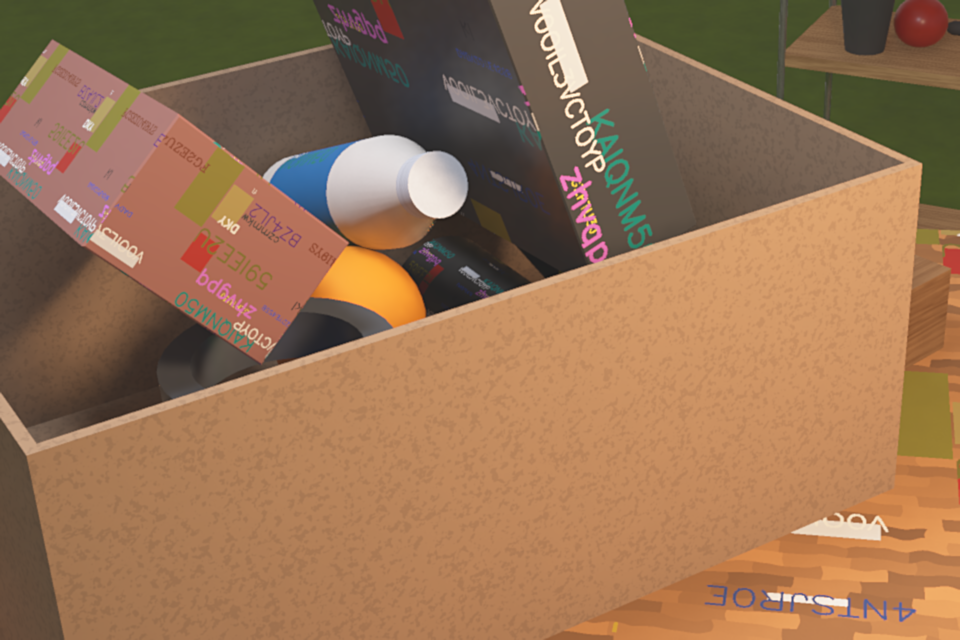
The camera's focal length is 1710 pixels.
[request] Is the spot at pixel (263, 482) more distant from the camera than 30 centimetres?
[reply] Yes
[request] Is the bottle seen at (374, 189) more distant from the camera than 50 centimetres?
[reply] Yes
[request] Is the box seen at (162, 201) more distant from the camera than 40 centimetres?
[reply] Yes
[request] Is the spot at pixel (383, 569) more distant from the camera than 40 centimetres?
[reply] Yes
[request] Is the spot at pixel (803, 100) more distant from the camera than 100 centimetres?
[reply] Yes
